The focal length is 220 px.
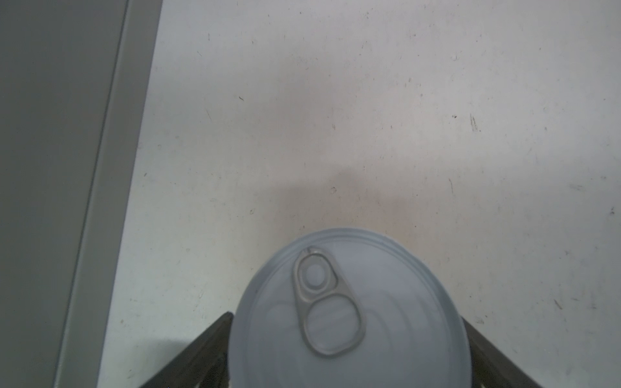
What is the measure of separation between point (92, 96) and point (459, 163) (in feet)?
0.74

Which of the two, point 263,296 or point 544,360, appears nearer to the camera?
point 263,296

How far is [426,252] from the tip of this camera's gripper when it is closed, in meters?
0.07

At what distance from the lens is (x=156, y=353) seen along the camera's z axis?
0.13 meters

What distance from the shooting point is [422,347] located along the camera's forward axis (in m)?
0.07

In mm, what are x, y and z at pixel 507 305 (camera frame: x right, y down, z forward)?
(97, 52, 122)

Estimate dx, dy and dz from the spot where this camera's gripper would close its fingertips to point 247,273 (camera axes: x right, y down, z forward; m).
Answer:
(-0.054, -0.011, 0.041)

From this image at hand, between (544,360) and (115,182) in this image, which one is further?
(115,182)

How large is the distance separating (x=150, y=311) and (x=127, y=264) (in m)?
0.03

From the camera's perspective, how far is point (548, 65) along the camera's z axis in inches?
5.43

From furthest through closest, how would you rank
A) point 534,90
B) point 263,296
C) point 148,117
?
point 148,117 > point 534,90 > point 263,296

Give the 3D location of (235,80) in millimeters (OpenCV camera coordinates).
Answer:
(-71, -85, 155)

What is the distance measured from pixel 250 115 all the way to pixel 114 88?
88 mm

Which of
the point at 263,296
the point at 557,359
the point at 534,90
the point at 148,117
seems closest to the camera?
the point at 263,296

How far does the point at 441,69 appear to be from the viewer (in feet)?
0.47

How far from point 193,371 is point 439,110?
0.17m

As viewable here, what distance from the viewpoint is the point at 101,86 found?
0.14 metres

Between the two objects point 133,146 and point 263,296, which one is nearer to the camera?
point 263,296

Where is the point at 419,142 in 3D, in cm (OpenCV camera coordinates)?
(5.4, -3.9, 13.8)

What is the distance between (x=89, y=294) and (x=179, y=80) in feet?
0.47

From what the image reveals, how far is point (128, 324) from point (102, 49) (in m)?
0.16

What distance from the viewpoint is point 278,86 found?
15.2cm

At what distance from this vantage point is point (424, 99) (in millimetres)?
141

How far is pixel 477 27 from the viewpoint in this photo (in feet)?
0.48

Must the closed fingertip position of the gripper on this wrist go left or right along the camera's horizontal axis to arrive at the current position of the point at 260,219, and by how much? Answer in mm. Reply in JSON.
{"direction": "left", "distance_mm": 47}

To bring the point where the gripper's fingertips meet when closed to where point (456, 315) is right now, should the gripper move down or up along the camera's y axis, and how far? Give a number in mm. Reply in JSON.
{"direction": "up", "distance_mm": 17}

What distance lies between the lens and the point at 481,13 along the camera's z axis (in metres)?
0.15
